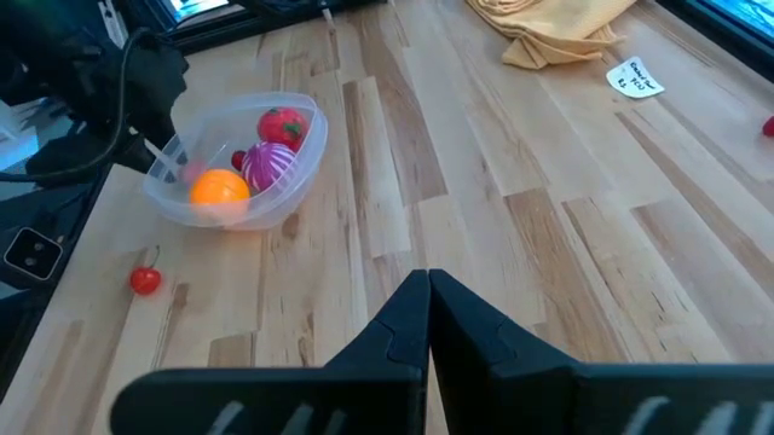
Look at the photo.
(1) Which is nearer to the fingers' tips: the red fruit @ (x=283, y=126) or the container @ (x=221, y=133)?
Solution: the red fruit
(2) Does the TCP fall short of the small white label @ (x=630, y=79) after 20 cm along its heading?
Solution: yes
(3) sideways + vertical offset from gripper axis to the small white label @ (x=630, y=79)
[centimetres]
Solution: 23.9 cm right; 4.9 cm up
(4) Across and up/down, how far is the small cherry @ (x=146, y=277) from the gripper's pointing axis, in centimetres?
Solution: 23.6 cm left; 11.9 cm down
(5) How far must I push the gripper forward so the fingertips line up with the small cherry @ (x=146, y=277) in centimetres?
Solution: 21.8 cm
